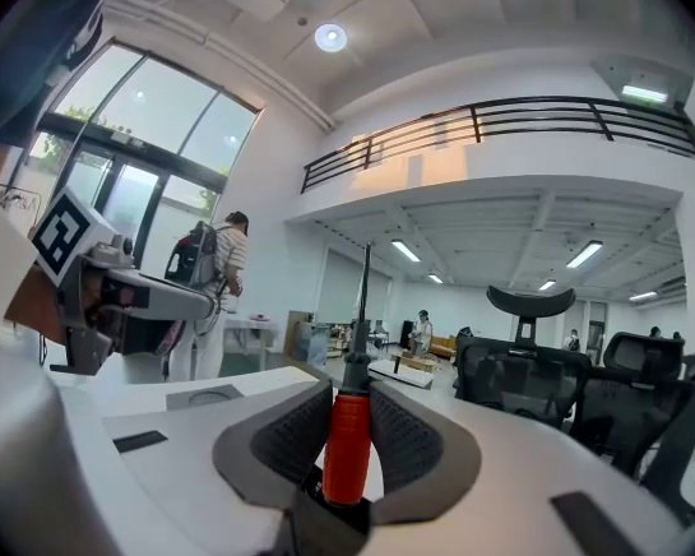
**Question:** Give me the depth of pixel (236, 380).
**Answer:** 1.7 ft

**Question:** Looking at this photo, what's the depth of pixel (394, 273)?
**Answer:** 19.6 ft

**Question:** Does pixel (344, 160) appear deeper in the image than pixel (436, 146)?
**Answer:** yes

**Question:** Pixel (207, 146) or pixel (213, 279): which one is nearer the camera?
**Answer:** pixel (213, 279)

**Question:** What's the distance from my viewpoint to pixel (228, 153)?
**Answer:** 8.6 ft

